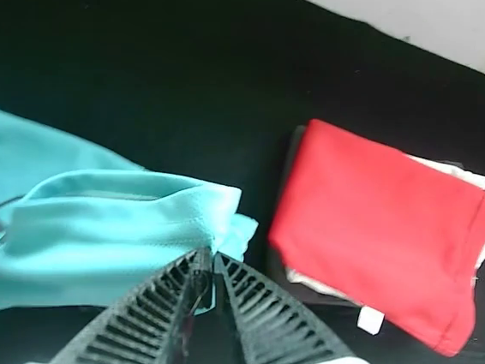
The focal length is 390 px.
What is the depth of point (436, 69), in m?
0.426
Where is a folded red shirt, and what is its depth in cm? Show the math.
Position in the image: (376, 226)
Opposite edges: (278, 204), (476, 270)
Apparent size = √((476 − 278)² + (270 − 204)²) = 209 px
True size ≈ 17.0 cm
Distance = focal length × true size ÷ apparent size = 390 × 17.0 ÷ 209 = 31.7 cm
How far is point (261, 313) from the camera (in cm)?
9.8
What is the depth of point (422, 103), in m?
0.410
